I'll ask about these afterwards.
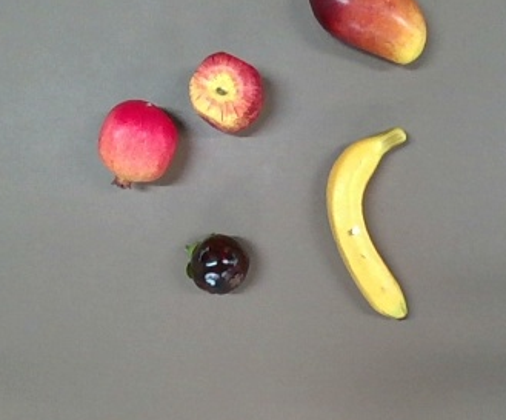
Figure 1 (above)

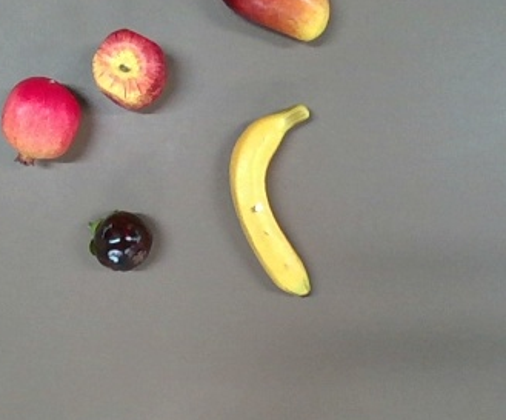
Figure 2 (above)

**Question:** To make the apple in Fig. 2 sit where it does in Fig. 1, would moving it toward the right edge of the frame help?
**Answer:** Yes

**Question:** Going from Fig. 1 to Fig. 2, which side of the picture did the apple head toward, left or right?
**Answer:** Left

